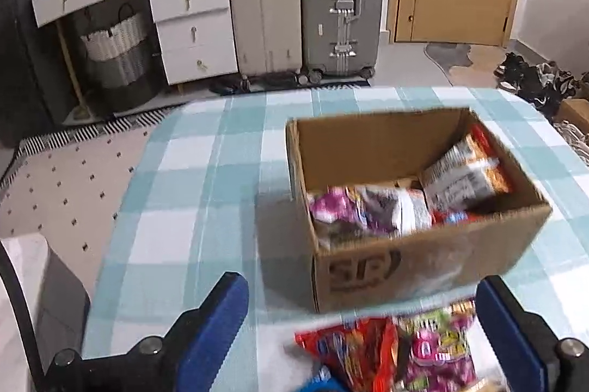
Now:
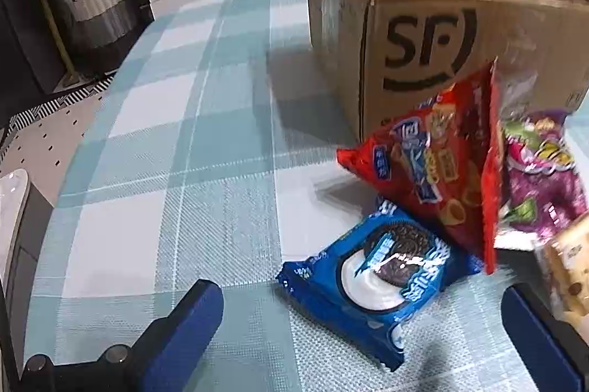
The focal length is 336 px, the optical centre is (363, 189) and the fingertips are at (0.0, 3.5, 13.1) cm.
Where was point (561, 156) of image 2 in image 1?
[457, 346]
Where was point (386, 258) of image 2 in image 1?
out of view
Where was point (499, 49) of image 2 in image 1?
[423, 264]
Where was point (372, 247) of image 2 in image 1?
out of view
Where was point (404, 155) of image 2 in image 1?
[335, 351]
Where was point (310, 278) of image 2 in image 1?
out of view
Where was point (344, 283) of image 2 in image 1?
out of view
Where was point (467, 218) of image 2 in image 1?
out of view
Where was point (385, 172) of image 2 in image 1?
[325, 352]
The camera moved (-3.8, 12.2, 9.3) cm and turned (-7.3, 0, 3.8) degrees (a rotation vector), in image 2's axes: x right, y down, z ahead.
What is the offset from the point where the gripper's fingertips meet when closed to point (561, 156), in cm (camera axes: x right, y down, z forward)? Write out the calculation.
Match in image 1: (457, 346)
Lens distortion: too large to triangulate
Depth by eye ≈ 20.0 cm
Right of the camera ≈ 13.6 cm
Down from the camera ≈ -2.2 cm
Offset = (right, down, depth) - fingertips = (13.6, -2.2, 20.0) - (0.0, 3.5, 13.1) = (13.6, -5.7, 6.9) cm
Between the fingers? no
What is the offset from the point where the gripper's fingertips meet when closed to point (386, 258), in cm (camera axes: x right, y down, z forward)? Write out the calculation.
Match in image 1: out of view, so can't triangulate
Depth by eye ≈ 16.3 cm
Right of the camera = (x - centre x) · depth / focal length = (386 - 363) · 16.3 / 336 = 1.1 cm
Down from the camera = (y - centre y) · depth / focal length = (258 - 189) · 16.3 / 336 = 3.3 cm
Offset = (right, down, depth) - fingertips = (1.1, 3.3, 16.3) - (0.0, 3.5, 13.1) = (1.1, -0.2, 3.2) cm
Between the fingers? no
